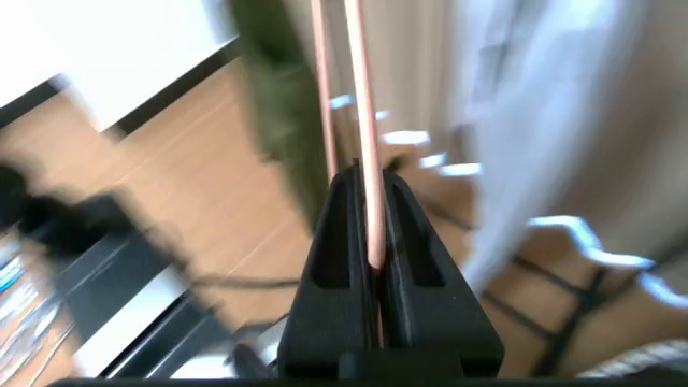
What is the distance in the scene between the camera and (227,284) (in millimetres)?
1219

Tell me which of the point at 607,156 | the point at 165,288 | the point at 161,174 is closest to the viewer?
the point at 165,288

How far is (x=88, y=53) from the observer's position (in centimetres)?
148.6

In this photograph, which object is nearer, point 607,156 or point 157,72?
point 607,156

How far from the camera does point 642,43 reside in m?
0.584

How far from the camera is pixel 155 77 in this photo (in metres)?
1.738

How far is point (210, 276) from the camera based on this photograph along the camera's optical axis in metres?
1.250

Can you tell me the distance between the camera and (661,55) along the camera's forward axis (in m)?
0.585

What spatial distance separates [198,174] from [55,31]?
0.778 meters

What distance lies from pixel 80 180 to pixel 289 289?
1.248 metres

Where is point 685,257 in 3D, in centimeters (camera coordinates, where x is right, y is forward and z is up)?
(88.3, 88.1, -16.1)

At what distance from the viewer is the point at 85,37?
1.447m

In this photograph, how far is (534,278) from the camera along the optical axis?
989mm

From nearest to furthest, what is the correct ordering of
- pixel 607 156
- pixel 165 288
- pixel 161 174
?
pixel 165 288, pixel 607 156, pixel 161 174

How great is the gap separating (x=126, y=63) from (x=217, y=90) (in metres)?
0.416

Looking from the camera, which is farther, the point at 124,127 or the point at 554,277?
the point at 124,127

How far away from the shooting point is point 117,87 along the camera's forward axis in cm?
164.3

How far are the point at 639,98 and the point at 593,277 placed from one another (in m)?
0.528

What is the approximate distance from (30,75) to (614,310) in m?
2.813

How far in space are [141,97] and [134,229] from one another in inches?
60.65

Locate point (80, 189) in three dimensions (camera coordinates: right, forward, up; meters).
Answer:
(-1.229, 1.624, 0.024)

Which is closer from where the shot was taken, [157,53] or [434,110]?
[434,110]

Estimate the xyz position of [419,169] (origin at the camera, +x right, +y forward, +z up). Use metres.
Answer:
(0.283, 1.252, 0.091)
